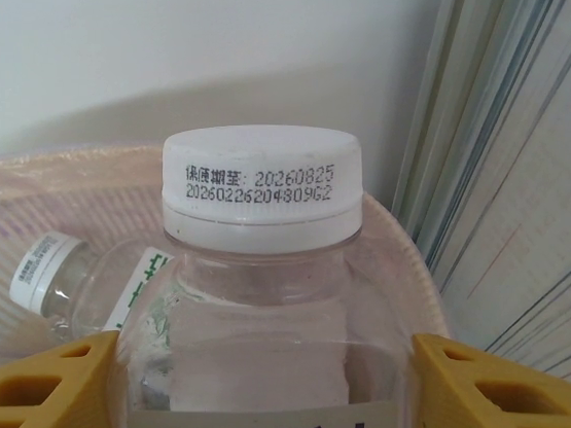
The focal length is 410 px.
The real-world distance between the white-capped bottle at (262, 273) and point (443, 388) is approximately 3.9 cm.
The distance between the lens and point (412, 182) is 39.2 cm.
The white-capped bottle at (262, 273) is at a depth of 7.3 cm.
The distance from the camera to point (194, 8) is 25.8 cm.
Measured point to point, point (194, 8) and point (412, 182) are 24.7 cm apart.
Of point (13, 63) and point (223, 305), nearest the camera position is point (223, 305).
The straight-line distance between point (13, 63) and point (223, 305) is 26.3 cm.
